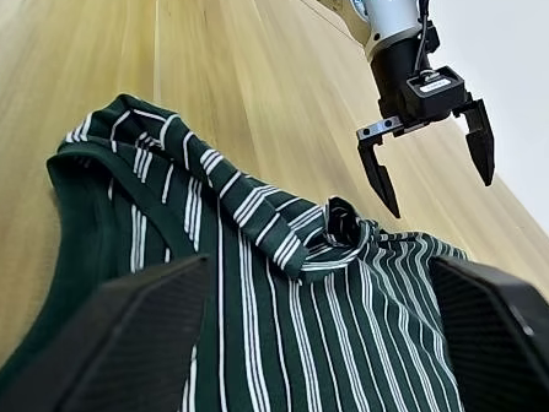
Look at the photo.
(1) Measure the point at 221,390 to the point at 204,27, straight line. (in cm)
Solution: 42 centimetres
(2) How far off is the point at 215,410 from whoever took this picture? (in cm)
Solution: 16 centimetres
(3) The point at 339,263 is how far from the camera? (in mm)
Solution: 284 millimetres
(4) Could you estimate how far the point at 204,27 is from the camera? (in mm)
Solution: 458 millimetres
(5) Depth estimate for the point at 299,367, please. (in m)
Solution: 0.20 metres
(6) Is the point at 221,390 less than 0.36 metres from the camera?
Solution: Yes
